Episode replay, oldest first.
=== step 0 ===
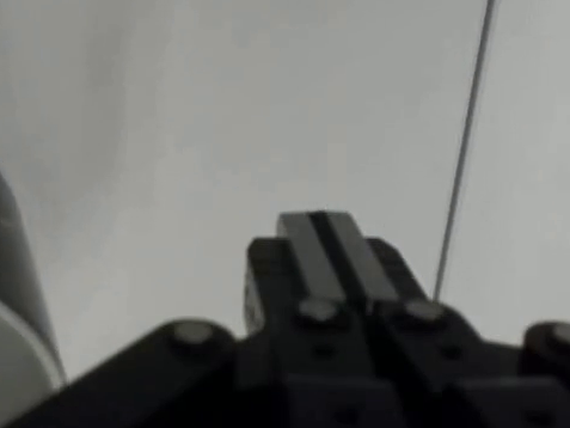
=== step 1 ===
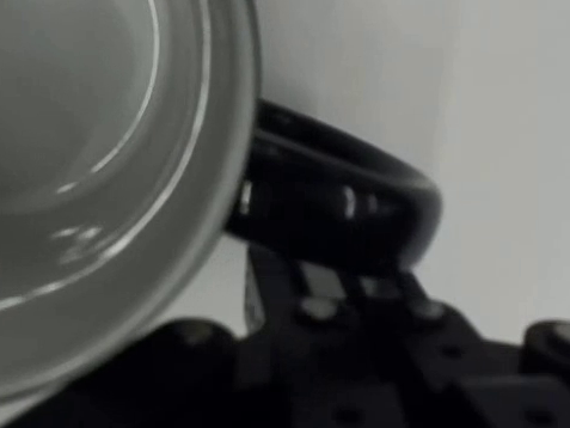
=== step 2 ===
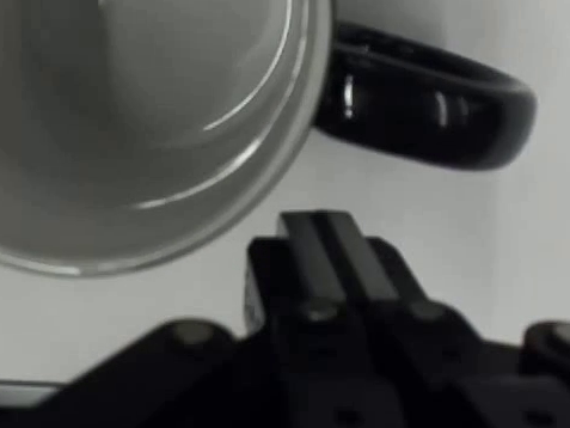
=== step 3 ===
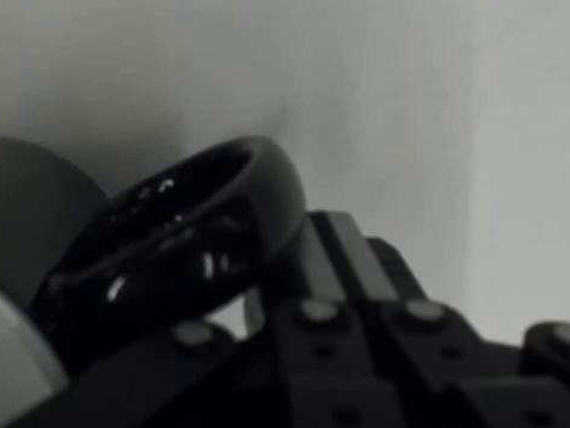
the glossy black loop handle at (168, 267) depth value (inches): 5.5
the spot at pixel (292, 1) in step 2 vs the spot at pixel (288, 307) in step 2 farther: spot at pixel (292, 1) in step 2
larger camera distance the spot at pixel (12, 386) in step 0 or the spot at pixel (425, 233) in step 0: spot at pixel (425, 233) in step 0
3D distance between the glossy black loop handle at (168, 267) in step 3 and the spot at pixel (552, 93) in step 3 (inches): 4.4
